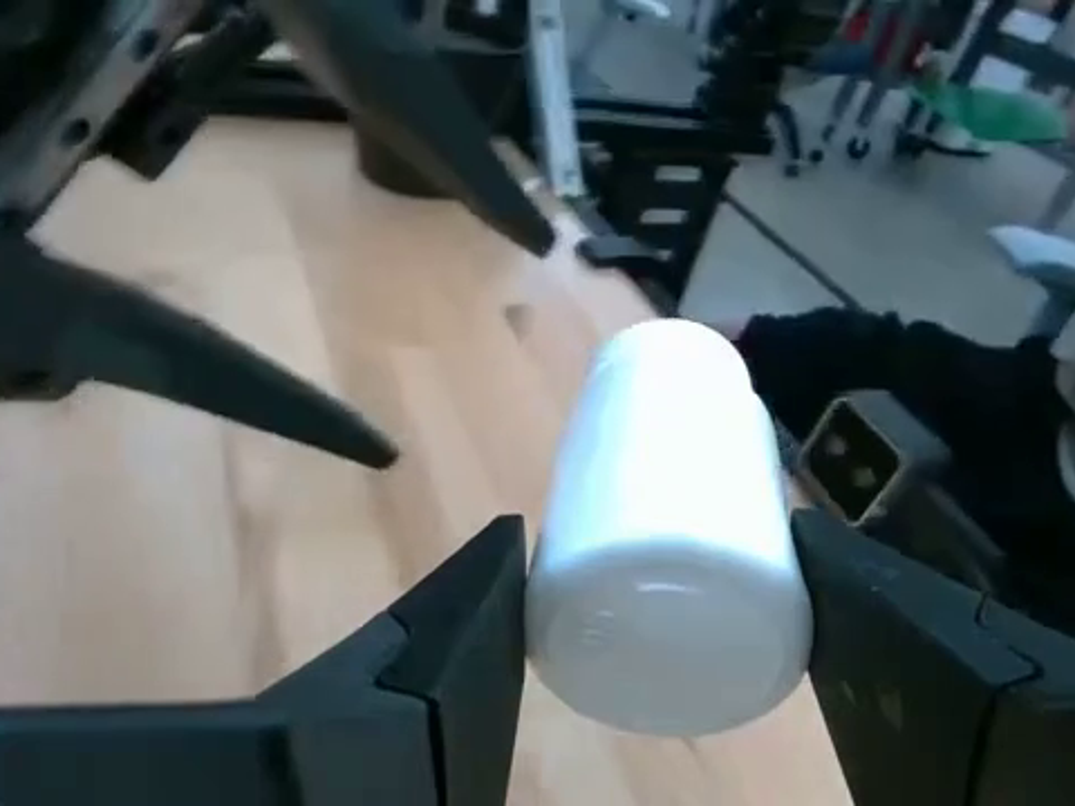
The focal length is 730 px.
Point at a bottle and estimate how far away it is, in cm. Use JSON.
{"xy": [670, 605], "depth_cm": 9.0}
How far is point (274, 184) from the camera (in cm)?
44.5
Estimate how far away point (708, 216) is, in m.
0.705
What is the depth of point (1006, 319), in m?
2.386
